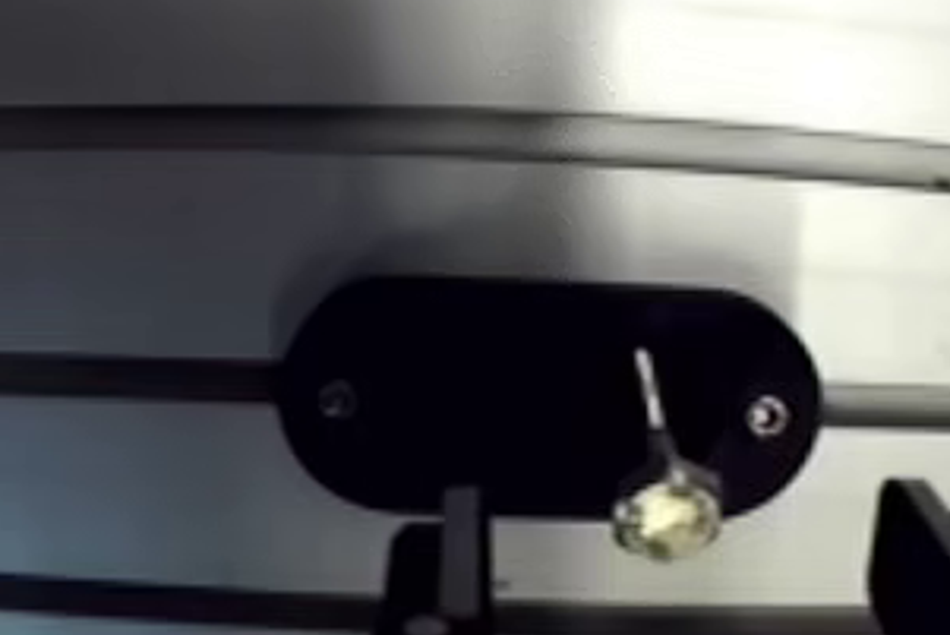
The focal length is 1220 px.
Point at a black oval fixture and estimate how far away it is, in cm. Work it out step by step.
Position in the image: (468, 390)
Edge pixels: (275, 391), (818, 407)
Apparent span = √((818 - 275)² + (407 - 391)²) = 543 px
Actual span ≈ 10.5 cm
Distance from the camera = focal length · actual span / apparent span = 1220 · 10.5 / 543 = 23.6 cm
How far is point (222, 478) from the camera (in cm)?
24.2
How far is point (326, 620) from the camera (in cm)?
25.4
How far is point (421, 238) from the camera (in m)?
0.23
